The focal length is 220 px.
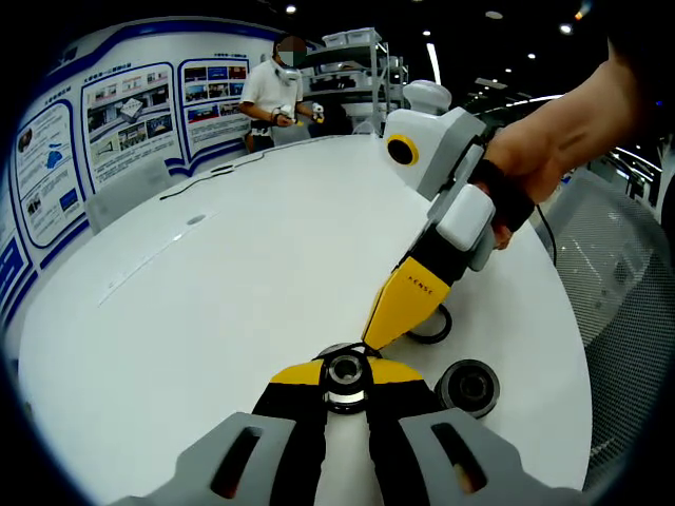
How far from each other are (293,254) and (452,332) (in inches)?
7.13

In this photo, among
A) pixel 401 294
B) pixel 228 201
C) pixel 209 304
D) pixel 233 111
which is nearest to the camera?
pixel 401 294

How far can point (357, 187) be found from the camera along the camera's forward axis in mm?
433

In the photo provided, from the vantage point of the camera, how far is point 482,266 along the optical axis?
111 millimetres

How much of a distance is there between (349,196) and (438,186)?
0.250 meters

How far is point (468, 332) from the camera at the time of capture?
0.491ft

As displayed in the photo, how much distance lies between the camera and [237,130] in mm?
2025

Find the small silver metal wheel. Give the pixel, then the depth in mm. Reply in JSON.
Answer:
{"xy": [347, 371], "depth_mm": 127}

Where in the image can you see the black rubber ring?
[447, 324]

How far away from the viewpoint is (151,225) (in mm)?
379

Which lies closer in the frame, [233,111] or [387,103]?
[233,111]

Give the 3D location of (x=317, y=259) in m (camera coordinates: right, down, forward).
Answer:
(-0.026, 0.002, 0.238)

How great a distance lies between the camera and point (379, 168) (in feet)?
1.872

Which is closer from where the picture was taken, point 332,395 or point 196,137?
point 332,395

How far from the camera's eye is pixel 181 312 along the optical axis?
0.575ft

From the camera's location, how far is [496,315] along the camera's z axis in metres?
0.158

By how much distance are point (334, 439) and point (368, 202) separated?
332mm

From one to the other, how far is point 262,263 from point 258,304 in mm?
63

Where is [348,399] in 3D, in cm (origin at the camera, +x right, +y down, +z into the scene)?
(0.4, 7.6, 10.4)
